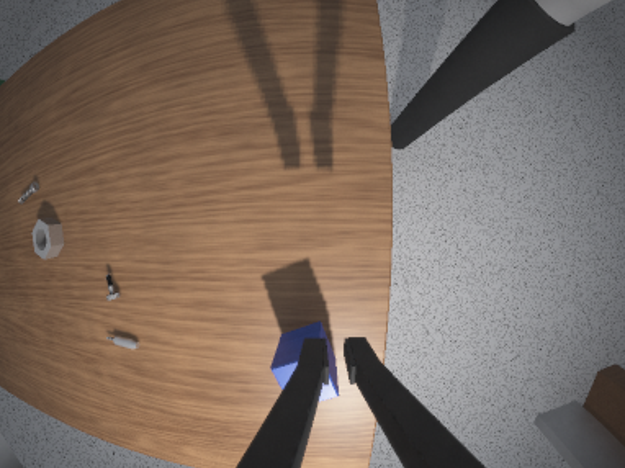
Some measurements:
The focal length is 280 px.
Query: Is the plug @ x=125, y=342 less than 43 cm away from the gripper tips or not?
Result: Yes.
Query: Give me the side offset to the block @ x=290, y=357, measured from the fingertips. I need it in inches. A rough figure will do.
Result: Left 1 in.
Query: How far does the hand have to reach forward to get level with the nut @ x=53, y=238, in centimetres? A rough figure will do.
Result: ~8 cm.
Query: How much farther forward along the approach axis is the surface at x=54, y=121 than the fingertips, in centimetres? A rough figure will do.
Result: ~10 cm.
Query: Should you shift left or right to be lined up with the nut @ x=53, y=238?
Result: Left.
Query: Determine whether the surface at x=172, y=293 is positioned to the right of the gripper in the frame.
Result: No.
